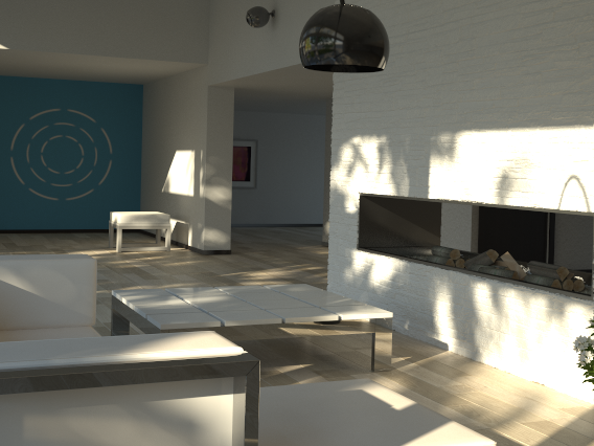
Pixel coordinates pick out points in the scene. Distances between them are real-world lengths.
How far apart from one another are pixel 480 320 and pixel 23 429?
11.6 ft

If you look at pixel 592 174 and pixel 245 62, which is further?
pixel 245 62

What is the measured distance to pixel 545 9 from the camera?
455 centimetres

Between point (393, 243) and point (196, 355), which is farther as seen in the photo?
point (393, 243)

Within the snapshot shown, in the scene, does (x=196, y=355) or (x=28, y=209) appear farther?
(x=28, y=209)

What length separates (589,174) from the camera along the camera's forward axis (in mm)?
4240

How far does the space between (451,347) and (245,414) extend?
3.54m

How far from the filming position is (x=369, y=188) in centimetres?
642

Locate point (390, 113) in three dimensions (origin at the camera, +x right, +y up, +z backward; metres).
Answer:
(0.62, 0.73, -6.13)

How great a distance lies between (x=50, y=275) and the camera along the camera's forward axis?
3.90m

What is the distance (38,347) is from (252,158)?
13734mm

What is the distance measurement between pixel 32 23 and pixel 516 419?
7702 millimetres

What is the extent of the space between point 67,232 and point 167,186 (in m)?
2.12

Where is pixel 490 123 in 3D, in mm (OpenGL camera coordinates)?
(1063, 547, -5004)

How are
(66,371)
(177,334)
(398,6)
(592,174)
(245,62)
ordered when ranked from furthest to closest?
(245,62) → (398,6) → (592,174) → (177,334) → (66,371)

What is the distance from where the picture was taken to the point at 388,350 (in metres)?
4.87

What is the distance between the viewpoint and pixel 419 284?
575 cm

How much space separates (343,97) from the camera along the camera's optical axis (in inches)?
269

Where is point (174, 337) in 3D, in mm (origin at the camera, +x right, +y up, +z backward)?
(-286, -267, -2222)

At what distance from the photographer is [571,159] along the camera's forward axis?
435 cm

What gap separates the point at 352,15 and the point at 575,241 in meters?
7.33

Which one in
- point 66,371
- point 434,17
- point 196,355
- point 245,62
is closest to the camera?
point 66,371

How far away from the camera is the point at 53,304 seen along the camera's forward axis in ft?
12.8
